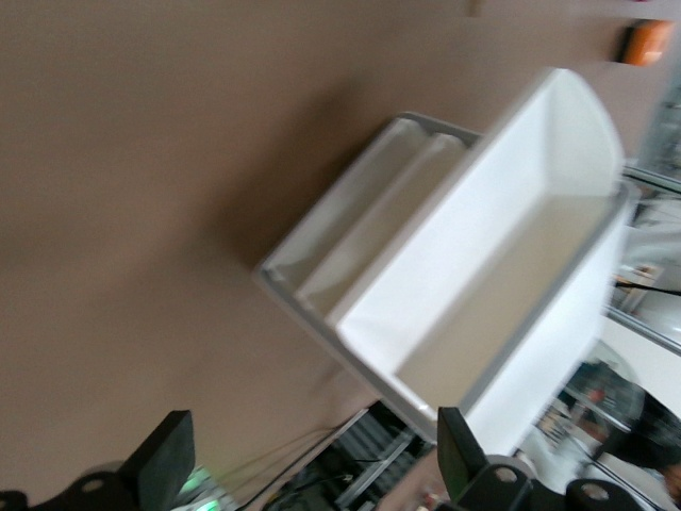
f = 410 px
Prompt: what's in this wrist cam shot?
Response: A blurry, tilted view of an empty white open-topped container with compartments on a brown surface, with black gripper parts at the bottom edge and clutter on the right.

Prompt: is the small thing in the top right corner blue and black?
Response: No, it's orange and black.

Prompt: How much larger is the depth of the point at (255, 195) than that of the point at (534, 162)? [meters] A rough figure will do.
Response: 0.06 meters.

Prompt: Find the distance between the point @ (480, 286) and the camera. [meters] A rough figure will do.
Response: 0.42 meters.

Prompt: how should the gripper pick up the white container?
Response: Pinch a straight side wall and lift it level.

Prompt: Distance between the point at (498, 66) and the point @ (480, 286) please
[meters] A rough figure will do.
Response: 0.40 meters.

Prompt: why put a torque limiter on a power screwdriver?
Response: To avoid overtightening or stripping screws.

